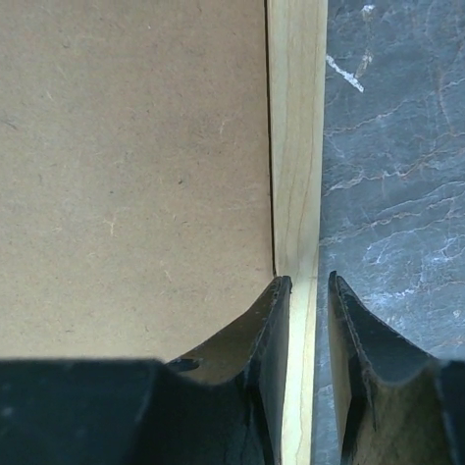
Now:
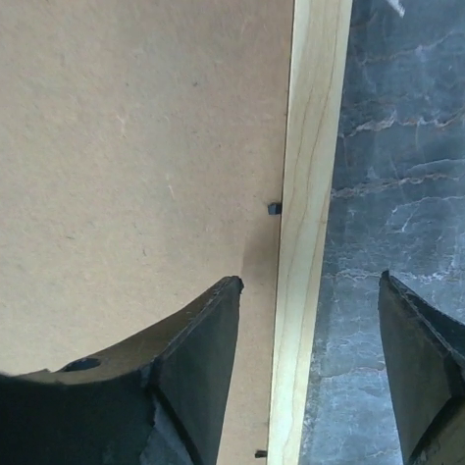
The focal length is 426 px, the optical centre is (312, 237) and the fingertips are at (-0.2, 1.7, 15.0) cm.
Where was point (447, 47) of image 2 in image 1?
[403, 113]
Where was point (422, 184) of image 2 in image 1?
[390, 224]
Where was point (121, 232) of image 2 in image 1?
[121, 317]
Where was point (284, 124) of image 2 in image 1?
[270, 202]
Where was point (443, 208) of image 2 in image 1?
[410, 238]
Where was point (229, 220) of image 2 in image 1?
[225, 288]
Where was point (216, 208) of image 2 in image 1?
[212, 281]
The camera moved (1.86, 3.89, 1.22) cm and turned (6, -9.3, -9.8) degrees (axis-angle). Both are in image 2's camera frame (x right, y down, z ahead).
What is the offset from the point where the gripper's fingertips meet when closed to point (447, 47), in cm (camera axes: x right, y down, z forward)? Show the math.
Match in image 1: (403, 113)
Lens distortion: small
Without the rotation = (403, 113) rotated by (-6, 9.3, 9.8) degrees = (492, 178)
Parallax in y = 178 − 47 = 131 px
Pixels from centre = 178 − 237 = -59 px
Depth = (focal length × move down − pixels from centre × move ahead) ÷ parallax = (426 × 3.89 − (-59) × 1.22) ÷ 131 = (1657.14 − (-71.98)) ÷ 131 = 1729.12 ÷ 131 = 13.2 cm
Right of the camera = (x − centre x) × depth ÷ focal length = (447 − 312) × 13.2 ÷ 426 = 4.2 cm
Down from the camera = (y − centre y) × depth ÷ focal length = (47 − 237) × 13.2 ÷ 426 = -5.9 cm
From the fingertips = (right, down, depth) − fingertips = (4.2, -5.9, 13.2) − (-0.2, 1.7, 15.0) = (4.4, -7.6, -1.8) cm
Between the fingers? no
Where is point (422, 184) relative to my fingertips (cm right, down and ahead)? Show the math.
Match in image 1: (390, 224)
Lens distortion: small
Without the rotation = (390, 224) rotated by (-6, 9.3, 9.8) degrees = (462, 289)
Parallax in y = 289 − 184 = 105 px
Pixels from centre = 289 − 237 = 52 px
Depth = (focal length × move down − pixels from centre × move ahead) ÷ parallax = (426 × 3.89 − 52 × 1.22) ÷ 105 = (1657.14 − 63.44) ÷ 105 = 1593.7 ÷ 105 = 15.2 cm
Right of the camera = (x − centre x) × depth ÷ focal length = (422 − 312) × 15.2 ÷ 426 = 3.9 cm
Down from the camera = (y − centre y) × depth ÷ focal length = (184 − 237) × 15.2 ÷ 426 = -1.9 cm
From the fingertips = (right, down, depth) − fingertips = (3.9, -1.9, 15.2) − (-0.2, 1.7, 15.0) = (4.1, -3.6, 0.2) cm
Between the fingers? no
